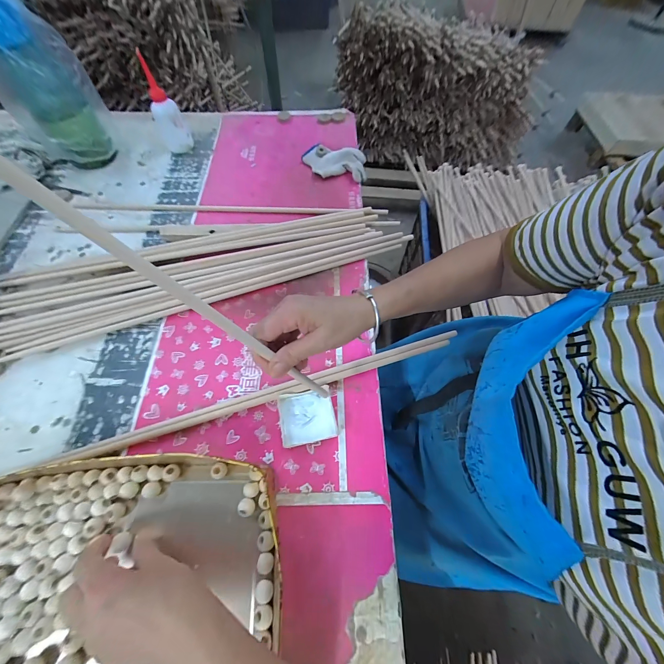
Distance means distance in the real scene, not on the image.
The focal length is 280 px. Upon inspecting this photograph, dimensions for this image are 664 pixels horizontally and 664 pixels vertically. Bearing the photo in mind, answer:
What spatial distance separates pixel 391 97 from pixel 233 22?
1.106 metres

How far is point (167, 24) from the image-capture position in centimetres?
92.7

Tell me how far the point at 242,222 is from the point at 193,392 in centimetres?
34.7

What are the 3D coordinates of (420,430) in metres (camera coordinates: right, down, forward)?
(0.146, 0.163, 0.471)

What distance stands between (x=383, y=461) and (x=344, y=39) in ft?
5.117

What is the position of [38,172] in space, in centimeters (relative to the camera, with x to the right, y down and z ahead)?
(-64.1, -34.9, 62.2)

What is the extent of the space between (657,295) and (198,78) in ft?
5.170

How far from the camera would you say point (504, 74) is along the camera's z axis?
1.226 m

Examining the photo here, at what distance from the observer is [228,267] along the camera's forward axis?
1.685ft

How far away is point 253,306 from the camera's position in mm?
499

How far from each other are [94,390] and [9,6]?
634mm

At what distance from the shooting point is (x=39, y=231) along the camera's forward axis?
57.0cm

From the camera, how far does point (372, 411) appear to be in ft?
1.356

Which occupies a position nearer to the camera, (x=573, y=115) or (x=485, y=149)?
(x=485, y=149)

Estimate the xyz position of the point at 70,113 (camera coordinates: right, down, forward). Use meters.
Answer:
(-0.535, -0.446, 0.582)

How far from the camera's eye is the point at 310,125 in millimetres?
746

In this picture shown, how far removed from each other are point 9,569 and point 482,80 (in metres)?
1.897

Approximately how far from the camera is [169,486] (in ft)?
1.174

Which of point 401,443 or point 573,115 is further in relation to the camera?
point 573,115

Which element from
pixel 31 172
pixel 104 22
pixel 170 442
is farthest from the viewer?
pixel 104 22

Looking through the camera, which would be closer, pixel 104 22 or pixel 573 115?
pixel 104 22

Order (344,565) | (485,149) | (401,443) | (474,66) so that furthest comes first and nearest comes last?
(485,149) → (474,66) → (401,443) → (344,565)

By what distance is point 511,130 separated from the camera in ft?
4.320
